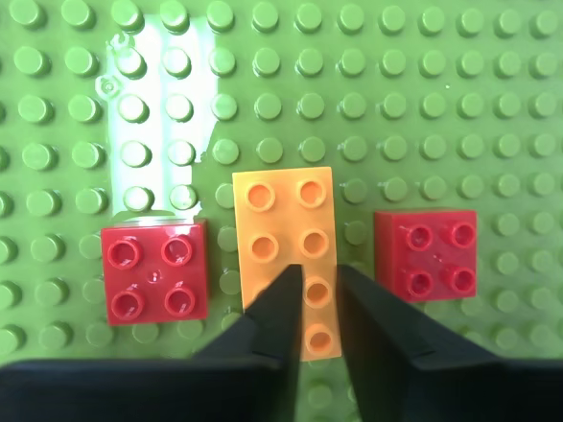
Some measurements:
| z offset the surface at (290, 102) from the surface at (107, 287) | 2 cm |
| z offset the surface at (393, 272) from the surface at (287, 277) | 4 cm |
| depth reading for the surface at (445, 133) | 15 cm |
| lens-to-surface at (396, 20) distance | 14 cm |
